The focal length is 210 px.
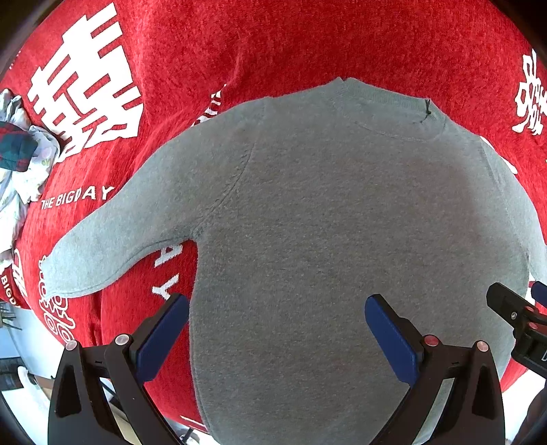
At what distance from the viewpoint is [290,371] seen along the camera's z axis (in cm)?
12.3

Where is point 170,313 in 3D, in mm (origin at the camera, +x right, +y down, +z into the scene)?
(-49, 37, 85)

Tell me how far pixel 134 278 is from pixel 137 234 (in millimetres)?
49

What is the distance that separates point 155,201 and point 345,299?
0.202 meters

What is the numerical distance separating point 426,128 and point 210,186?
0.818ft

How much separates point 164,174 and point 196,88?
0.135m

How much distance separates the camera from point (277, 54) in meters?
0.188

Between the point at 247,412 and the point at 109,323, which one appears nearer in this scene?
the point at 247,412

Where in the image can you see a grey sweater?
[324,222]

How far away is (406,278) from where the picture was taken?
5.30 inches

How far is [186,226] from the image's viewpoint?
6.99 inches

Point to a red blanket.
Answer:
(307, 41)

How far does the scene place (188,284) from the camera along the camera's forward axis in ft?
0.590

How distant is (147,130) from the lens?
0.890ft

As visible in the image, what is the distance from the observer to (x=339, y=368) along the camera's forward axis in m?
0.120

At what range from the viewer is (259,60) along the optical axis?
19.3cm

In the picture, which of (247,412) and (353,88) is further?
(353,88)

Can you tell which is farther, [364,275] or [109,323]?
[109,323]

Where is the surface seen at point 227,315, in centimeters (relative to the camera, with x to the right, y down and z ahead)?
(-3.5, 6.0, 14.2)
